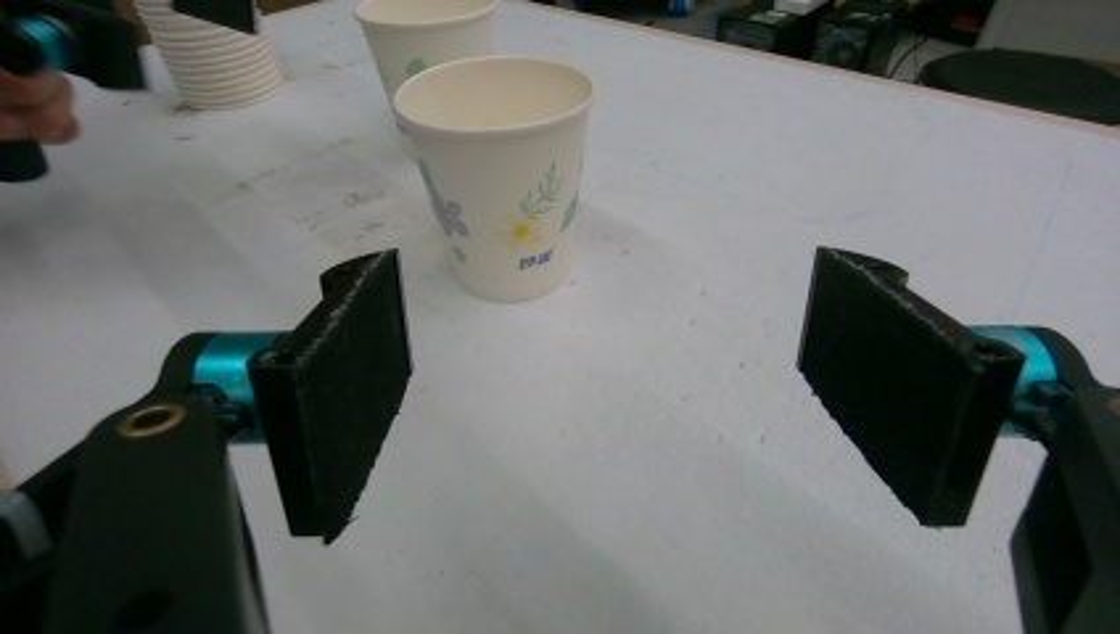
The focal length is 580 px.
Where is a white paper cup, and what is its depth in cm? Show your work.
Pixel: (426, 33)
Edges: (371, 48), (492, 48)
Size in pixels = 492 - 371 = 121 px
Actual size: about 6.2 cm
Depth = focal length * actual size / size in pixels = 580 * 6.2 / 121 = 29.7 cm
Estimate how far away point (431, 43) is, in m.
0.282
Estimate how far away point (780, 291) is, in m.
0.243
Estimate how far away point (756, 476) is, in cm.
17.8
